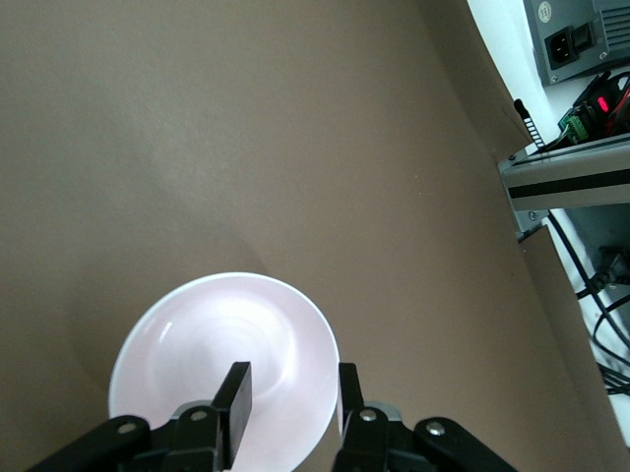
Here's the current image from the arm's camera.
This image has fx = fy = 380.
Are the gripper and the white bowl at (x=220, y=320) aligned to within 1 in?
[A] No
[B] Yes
[A] No

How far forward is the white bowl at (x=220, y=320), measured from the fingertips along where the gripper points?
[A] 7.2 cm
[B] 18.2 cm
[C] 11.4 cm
[A] 7.2 cm

